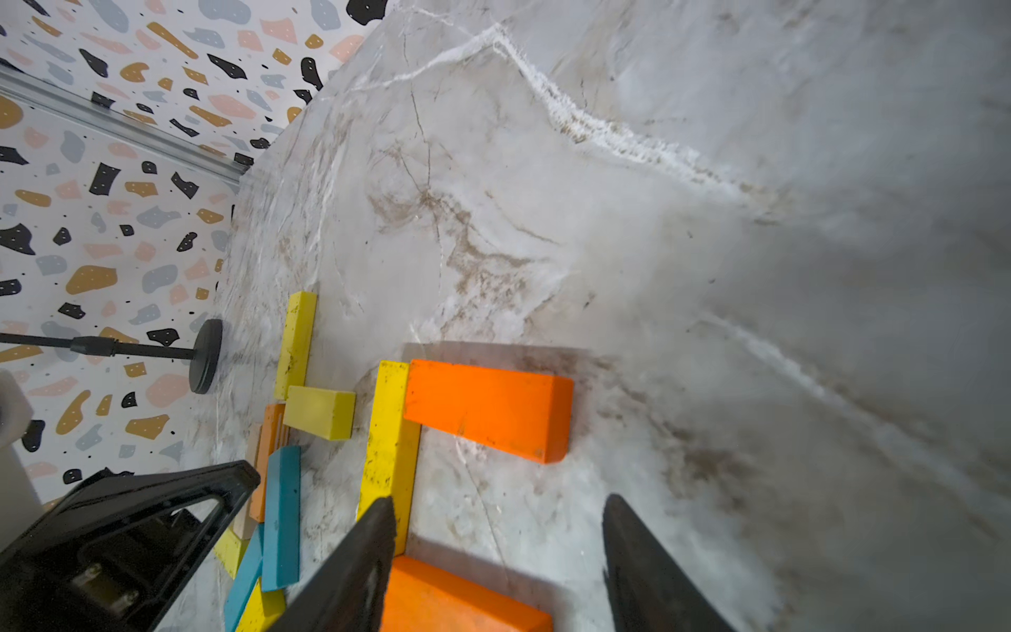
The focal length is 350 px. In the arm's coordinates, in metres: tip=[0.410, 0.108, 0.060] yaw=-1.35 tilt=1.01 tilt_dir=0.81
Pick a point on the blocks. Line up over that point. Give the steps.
Blocks: at (486, 408)
Spot straight below the gripper: (581, 498)
Offset right in the picture ≈ -0.032 m
Offset up in the picture ≈ 0.029 m
Picture right, in the arm's axes = (cos(yaw), sin(yaw)) = (cos(-1.35), sin(-1.35)) = (0.219, -0.976)
Picture up, in the arm's axes = (-sin(yaw), cos(yaw)) = (0.976, 0.219)
Move = offset right × picture right + offset up × picture up = -0.032 × (0.219, -0.976) + 0.029 × (0.976, 0.219) = (0.021, 0.038) m
Target = tip + move = (0.410, 0.108) + (0.021, 0.038) = (0.431, 0.146) m
Length of the move = √(0.021² + 0.038²) = 0.043 m
Lined up to begin with (within 0.02 m)? 0.043 ≥ 0.02, so no
